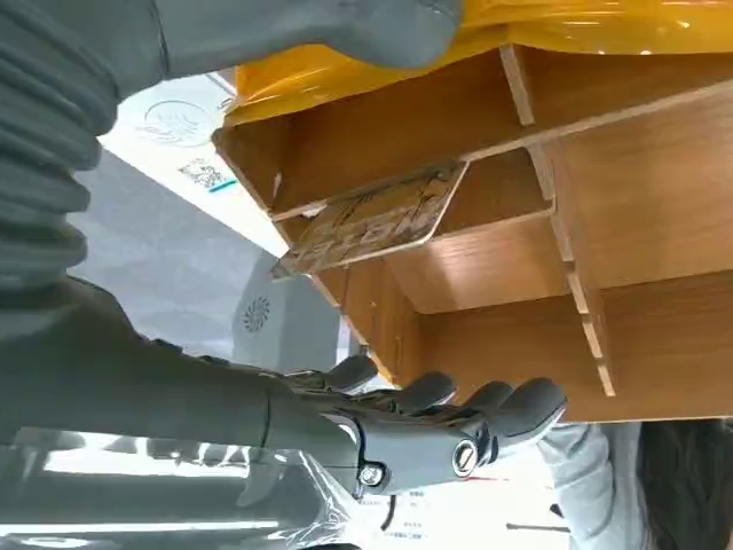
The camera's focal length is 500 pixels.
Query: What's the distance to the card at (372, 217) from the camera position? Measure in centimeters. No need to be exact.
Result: 14 cm
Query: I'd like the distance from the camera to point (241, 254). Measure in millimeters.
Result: 2128 mm
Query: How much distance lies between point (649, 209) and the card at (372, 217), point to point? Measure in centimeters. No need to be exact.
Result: 12 cm
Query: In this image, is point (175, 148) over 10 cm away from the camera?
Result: yes
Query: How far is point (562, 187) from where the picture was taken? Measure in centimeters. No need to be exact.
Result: 17 cm
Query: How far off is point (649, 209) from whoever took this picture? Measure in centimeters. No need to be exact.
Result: 19 cm
